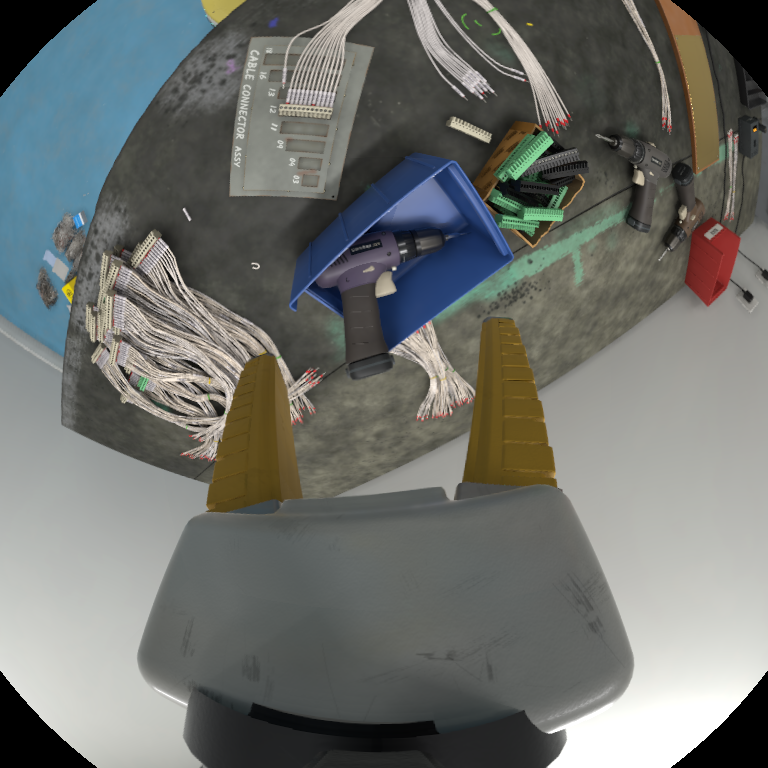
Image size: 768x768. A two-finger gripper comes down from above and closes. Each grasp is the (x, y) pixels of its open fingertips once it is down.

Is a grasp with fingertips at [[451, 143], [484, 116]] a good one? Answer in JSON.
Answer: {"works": true}

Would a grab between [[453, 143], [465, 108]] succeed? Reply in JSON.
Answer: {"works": true}

